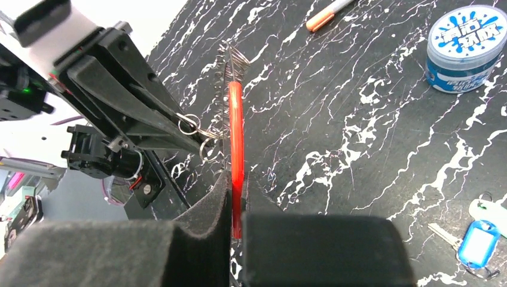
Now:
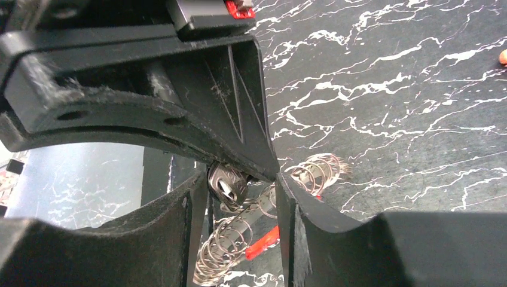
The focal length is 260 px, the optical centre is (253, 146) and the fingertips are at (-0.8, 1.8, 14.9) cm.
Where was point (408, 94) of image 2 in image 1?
[275, 74]
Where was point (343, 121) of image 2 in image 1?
[248, 112]
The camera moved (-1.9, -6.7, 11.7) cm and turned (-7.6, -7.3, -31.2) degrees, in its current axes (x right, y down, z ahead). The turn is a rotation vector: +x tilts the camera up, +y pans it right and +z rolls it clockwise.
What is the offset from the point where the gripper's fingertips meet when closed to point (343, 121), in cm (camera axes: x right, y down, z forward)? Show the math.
Match in image 1: (248, 112)
Lens distortion: small
With the camera's turn undone = (248, 112) rotated by (7.6, 7.3, 31.2) degrees = (308, 89)
Parallax in x = 308 - 343 = -35 px
Pixels from centre = 308 - 253 = 55 px
Depth = (focal length * move right - pixels from centre * move ahead) / parallax = (260 * (-1.9) - 55 * 11.7) / (-35) = (-494 - 643.5) / (-35) = -1137.5 / (-35) = 32.5 cm
Right of the camera = (x - centre x) * depth / focal length = (343 - 253) * 32.5 / 260 = 11.2 cm
Down from the camera = (y - centre y) * depth / focal length = (121 - 146) * 32.5 / 260 = -3.1 cm
From the fingertips = (right, down, depth) - fingertips = (11.2, -3.1, 32.5) - (-0.8, 1.8, 14.9) = (12.0, -4.9, 17.6) cm
If I closed now, would that point be between the fingertips? no
